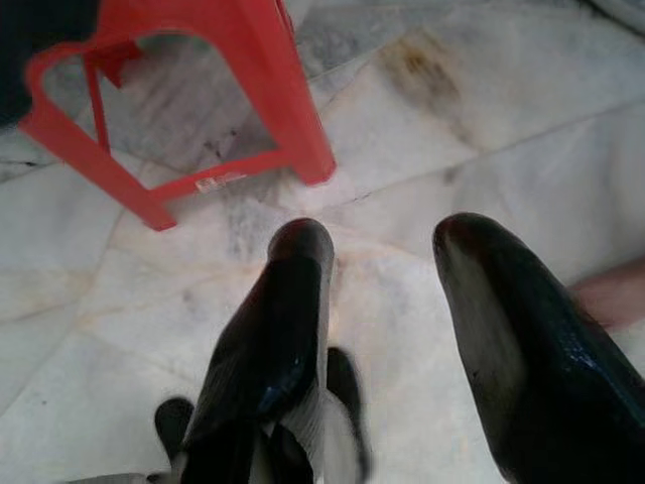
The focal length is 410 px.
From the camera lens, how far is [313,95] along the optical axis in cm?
72.3

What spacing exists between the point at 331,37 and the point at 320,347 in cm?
77.5

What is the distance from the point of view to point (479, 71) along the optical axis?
2.335 ft

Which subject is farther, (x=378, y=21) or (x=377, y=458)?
(x=378, y=21)

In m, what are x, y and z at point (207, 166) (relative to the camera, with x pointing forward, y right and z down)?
(0.711, -0.203, -0.127)

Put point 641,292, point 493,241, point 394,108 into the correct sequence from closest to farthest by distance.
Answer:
point 493,241 < point 641,292 < point 394,108

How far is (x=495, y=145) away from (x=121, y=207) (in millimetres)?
651

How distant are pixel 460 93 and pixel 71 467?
0.883m

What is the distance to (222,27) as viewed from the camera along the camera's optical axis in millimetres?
336

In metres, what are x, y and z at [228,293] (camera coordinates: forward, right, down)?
(0.666, -0.155, 0.089)

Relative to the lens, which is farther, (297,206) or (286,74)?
(297,206)

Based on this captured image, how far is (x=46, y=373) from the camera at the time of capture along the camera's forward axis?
668 millimetres

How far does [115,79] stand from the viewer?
0.748m

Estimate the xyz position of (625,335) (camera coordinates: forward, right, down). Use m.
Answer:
(0.617, 0.460, 0.145)

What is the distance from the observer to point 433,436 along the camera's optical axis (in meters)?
0.596

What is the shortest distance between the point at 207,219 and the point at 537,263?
664 millimetres

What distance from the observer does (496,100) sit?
69.9cm

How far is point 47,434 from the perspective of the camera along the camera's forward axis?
0.650m

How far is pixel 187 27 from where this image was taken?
0.326 meters

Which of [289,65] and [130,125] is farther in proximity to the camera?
[130,125]

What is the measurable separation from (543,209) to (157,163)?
25.94 inches

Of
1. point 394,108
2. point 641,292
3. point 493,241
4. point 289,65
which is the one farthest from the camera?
point 394,108

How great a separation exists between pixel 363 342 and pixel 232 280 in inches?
9.18
